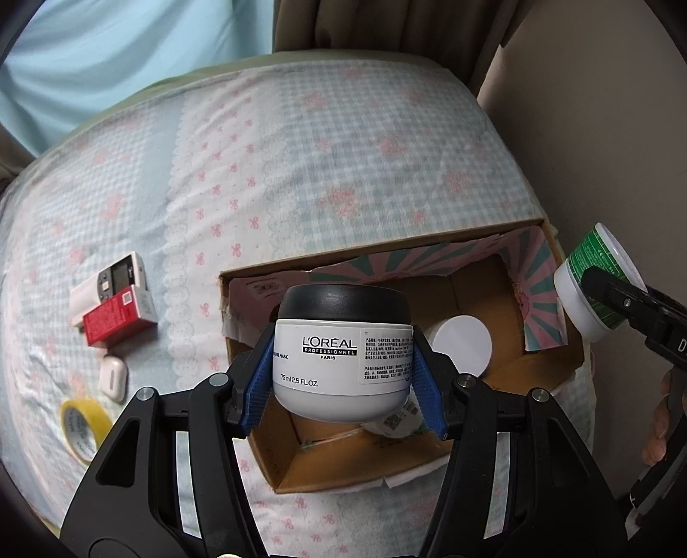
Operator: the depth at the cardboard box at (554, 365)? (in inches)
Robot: about 7.8in
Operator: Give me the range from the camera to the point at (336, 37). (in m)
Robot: about 0.457m
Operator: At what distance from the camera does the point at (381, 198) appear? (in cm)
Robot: about 32.3cm
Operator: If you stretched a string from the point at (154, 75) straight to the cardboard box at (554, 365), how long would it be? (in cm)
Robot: about 109.4cm
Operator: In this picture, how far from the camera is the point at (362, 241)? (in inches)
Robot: about 11.9in
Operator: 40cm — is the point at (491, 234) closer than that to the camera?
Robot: yes
